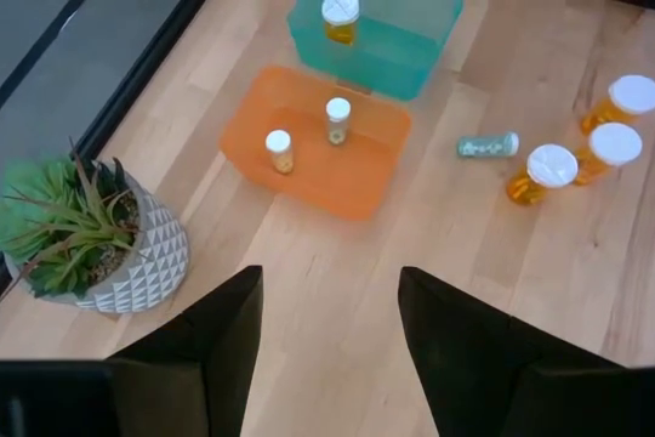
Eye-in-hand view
On the screen, which way vertically is the round white cap at pixel 615,140 from the teal bin at pixel 389,66? Up or down?
Answer: down
To place the teal bin at pixel 389,66 at the round white cap at pixel 615,140, which direction across the image would it travel, left or right?
Answer: right
In relation to the round white cap at pixel 615,140, is the orange bin at pixel 337,180 right or left in the image?
Answer: left
With respect to the picture, does the orange bin at pixel 337,180 head down or up to reach the teal bin at pixel 389,66?
Answer: up
